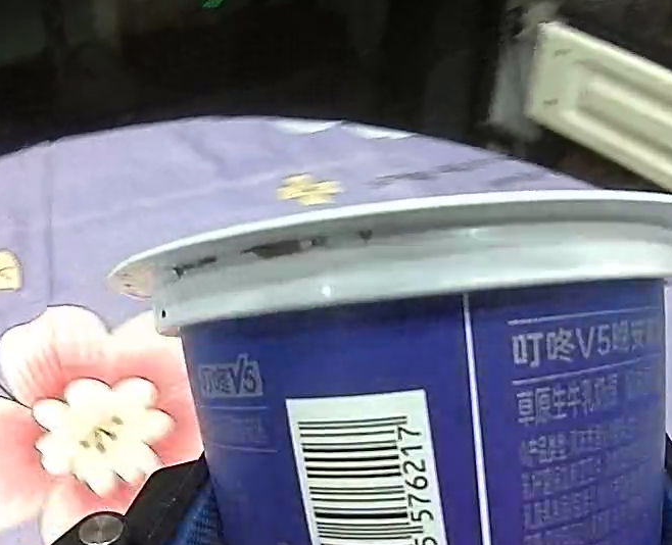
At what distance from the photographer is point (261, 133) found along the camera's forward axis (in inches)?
18.83

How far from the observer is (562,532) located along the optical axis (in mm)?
63

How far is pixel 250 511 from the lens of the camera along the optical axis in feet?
0.248

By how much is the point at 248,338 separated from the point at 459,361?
0.077 ft

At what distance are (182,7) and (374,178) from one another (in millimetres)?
1489

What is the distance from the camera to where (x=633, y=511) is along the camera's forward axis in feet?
0.224

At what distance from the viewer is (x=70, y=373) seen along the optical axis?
0.287m

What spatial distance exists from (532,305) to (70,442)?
0.819ft

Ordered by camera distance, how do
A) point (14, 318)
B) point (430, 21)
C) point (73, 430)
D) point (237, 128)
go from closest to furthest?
point (73, 430)
point (14, 318)
point (237, 128)
point (430, 21)

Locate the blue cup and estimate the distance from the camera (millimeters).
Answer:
(440, 458), 62 millimeters

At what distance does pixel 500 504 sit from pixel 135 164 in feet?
1.379

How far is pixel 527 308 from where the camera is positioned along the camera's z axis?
0.204 feet

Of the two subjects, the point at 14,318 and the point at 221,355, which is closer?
the point at 221,355

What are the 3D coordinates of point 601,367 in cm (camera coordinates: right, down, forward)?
(2.9, 1.1, 6.5)

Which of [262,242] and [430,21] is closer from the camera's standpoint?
[262,242]

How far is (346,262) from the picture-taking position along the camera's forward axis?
62 mm

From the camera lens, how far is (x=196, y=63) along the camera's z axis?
1.601m

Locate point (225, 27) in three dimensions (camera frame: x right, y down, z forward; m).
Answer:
(-0.305, -0.630, 1.535)
